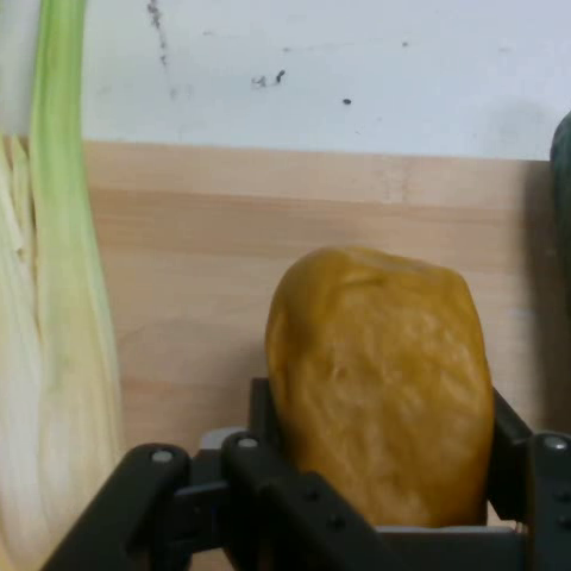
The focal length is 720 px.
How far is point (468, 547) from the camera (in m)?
0.108
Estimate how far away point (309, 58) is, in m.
0.288
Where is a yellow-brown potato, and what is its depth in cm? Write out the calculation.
Position in the image: (383, 389)
Edges: (271, 387), (491, 387)
Apparent span = 491 - 271 = 220 px
True span ≈ 4.6 cm
Distance = focal length × true span / apparent span = 720 × 4.6 / 220 = 15.1 cm
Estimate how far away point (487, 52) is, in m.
0.284
